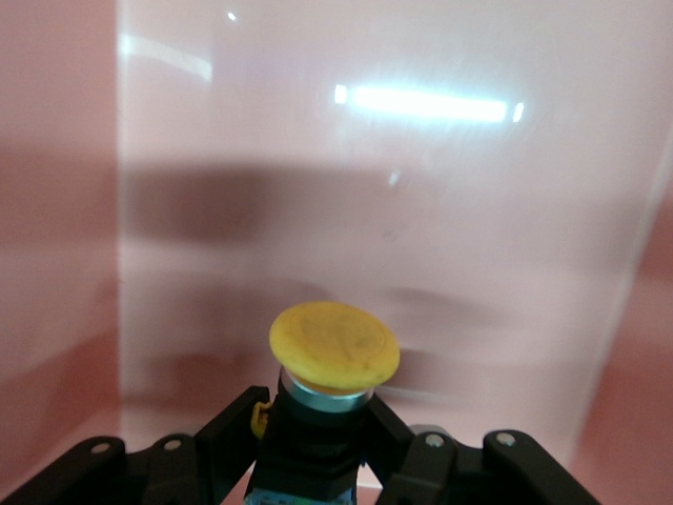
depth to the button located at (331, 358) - 0.115 m
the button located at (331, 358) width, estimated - 0.040 m
